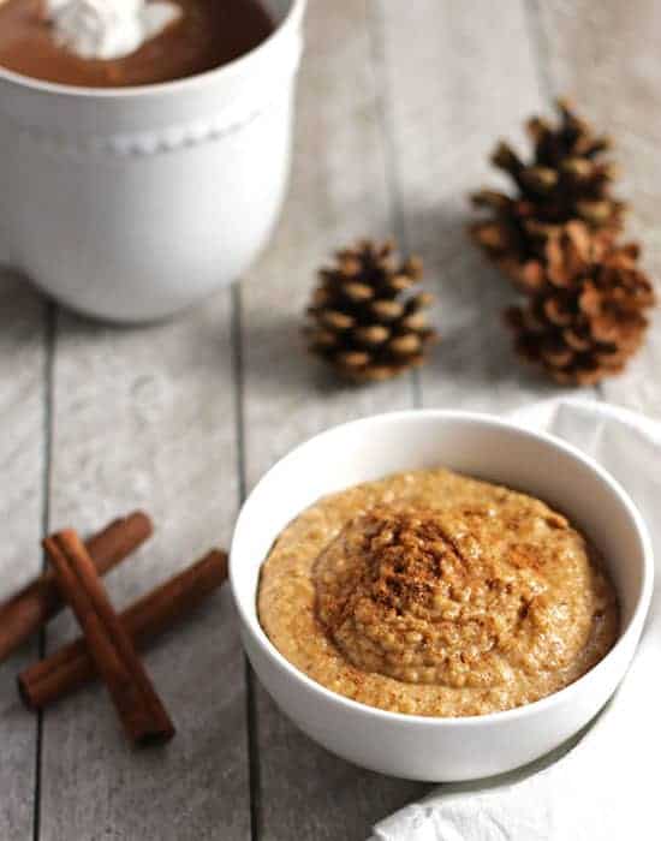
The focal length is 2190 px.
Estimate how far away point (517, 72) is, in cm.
86.5
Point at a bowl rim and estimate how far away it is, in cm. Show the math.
Pixel: (475, 719)
Edge pixels: (230, 585), (651, 567)
Size in the image = sqrt((651 - 230)^2 + (585 - 567)^2) = 421 px
Real size ≈ 11.0 cm
Distance from the camera = focal length * real size / size in the image = 2190 * 11.0 / 421 = 57.2 cm
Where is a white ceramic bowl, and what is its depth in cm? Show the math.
Pixel: (482, 461)
Edge pixels: (309, 735), (569, 447)
Size in the image = sqrt((569 - 309)^2 + (735 - 447)^2) = 388 px
Real size ≈ 10.6 cm
Distance from the camera = focal length * real size / size in the image = 2190 * 10.6 / 388 = 59.8 cm
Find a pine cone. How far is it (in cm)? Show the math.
Pixel: (549, 194)
Edge pixels: (494, 261), (595, 136)
Size in the image = sqrt((595 - 494)^2 + (261 - 136)^2) = 161 px
Real size ≈ 5.7 cm
Distance from the camera = focal length * real size / size in the image = 2190 * 5.7 / 161 = 77.5 cm
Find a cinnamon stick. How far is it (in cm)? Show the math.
Pixel: (108, 642)
Edge pixels: (58, 534), (156, 740)
Size in the image = sqrt((156 - 58)^2 + (740 - 534)^2) = 228 px
Real size ≈ 6.6 cm
Distance from the camera = focal length * real size / size in the image = 2190 * 6.6 / 228 = 63.4 cm
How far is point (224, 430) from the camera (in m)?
0.725
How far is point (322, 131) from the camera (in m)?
0.846
